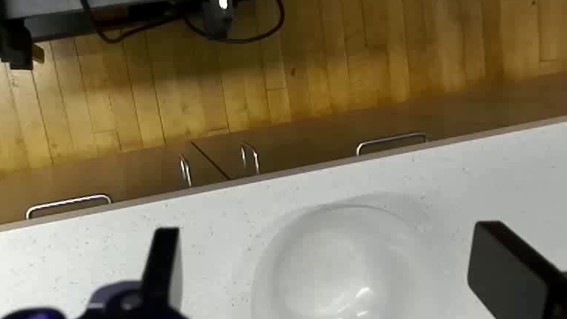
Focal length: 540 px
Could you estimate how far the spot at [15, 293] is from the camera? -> 53 cm from the camera.
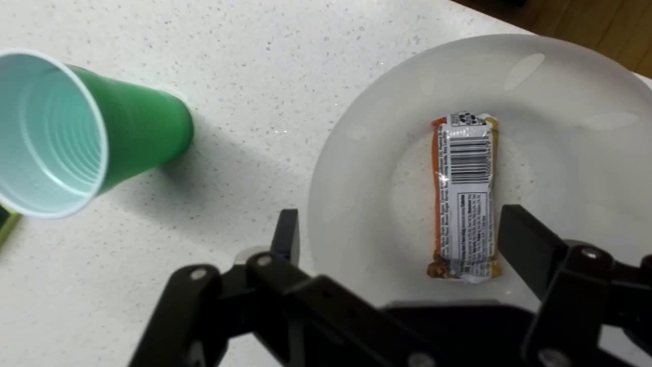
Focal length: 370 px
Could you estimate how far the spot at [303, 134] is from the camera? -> 30 cm from the camera.
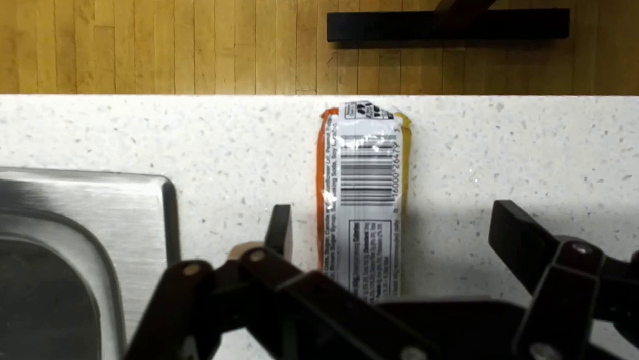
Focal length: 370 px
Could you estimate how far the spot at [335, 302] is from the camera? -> 8 cm from the camera.
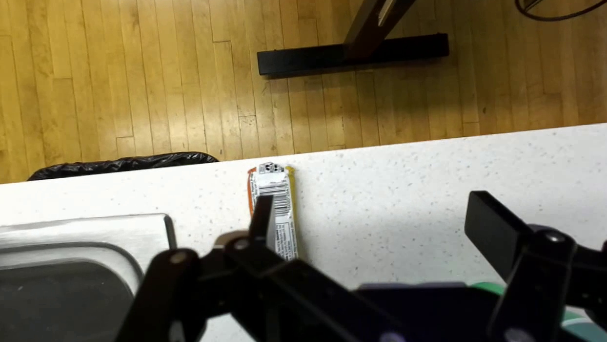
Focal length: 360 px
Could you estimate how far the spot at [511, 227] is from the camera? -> 12 cm from the camera.
